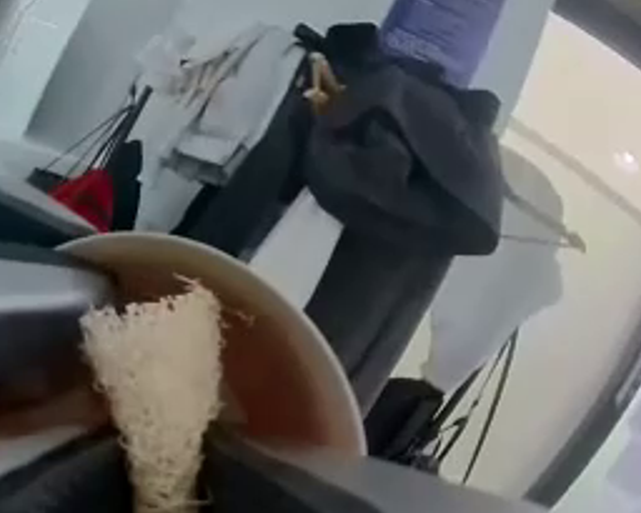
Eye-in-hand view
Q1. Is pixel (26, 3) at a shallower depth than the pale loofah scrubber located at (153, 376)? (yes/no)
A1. no

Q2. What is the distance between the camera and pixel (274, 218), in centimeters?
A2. 70.5 centimeters

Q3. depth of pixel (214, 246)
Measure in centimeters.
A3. 70.1 centimeters

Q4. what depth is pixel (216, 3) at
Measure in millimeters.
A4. 1101 millimeters

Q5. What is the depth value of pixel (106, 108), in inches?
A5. 41.6 inches

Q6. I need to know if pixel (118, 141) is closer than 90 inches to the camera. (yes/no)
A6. yes

